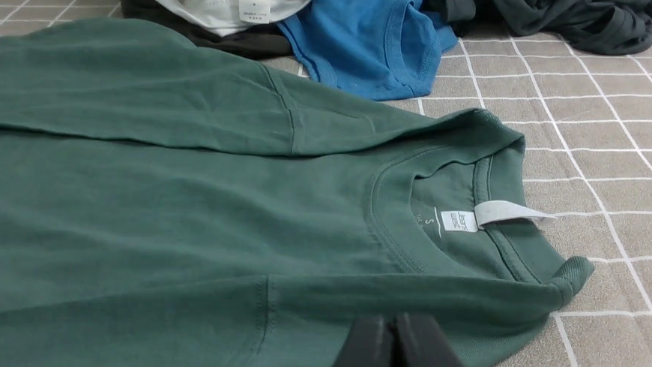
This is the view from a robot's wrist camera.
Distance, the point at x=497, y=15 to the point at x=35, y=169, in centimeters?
Close to 39.1 centimeters.
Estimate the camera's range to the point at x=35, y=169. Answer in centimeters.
41.2 centimeters, roughly.
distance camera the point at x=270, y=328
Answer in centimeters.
Approximately 31.0 centimeters.
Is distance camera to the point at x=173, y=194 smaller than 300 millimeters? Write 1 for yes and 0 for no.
0
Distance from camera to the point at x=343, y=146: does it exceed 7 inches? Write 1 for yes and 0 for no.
1
